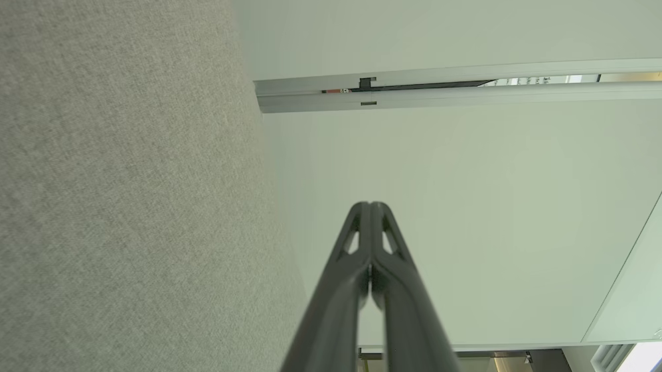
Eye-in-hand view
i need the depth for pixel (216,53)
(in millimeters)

299 mm

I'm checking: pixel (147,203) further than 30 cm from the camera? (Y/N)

N

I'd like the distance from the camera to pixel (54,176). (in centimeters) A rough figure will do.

15 cm

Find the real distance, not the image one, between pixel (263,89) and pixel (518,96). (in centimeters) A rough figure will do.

55 cm

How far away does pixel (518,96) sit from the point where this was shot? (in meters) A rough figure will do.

0.66 m

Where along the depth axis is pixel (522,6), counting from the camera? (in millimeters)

571 mm

